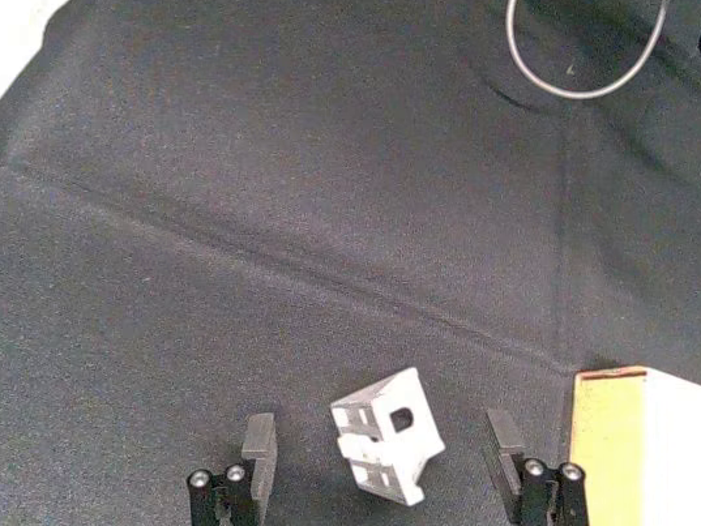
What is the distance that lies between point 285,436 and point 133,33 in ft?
0.590

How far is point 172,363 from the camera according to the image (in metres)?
0.189

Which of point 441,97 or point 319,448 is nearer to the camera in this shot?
point 319,448

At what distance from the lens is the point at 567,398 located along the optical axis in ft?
0.860

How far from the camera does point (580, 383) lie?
0.264m

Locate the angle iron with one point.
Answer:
[384, 435]

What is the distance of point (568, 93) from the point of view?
318 mm

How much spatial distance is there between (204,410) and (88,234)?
0.078 metres

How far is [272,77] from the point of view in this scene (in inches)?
9.37

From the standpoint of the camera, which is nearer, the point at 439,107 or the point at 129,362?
the point at 129,362

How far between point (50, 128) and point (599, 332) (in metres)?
0.283

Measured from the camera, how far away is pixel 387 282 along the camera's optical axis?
9.31 inches

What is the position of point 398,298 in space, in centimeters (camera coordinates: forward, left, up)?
(23.7, -2.2, -1.6)

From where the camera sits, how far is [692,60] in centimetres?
39.5

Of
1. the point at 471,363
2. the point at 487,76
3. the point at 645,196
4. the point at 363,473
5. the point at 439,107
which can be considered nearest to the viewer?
the point at 363,473

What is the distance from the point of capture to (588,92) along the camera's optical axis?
328mm

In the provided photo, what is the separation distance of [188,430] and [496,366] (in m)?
0.145

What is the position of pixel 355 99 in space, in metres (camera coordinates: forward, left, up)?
(0.255, -0.003, 0.081)
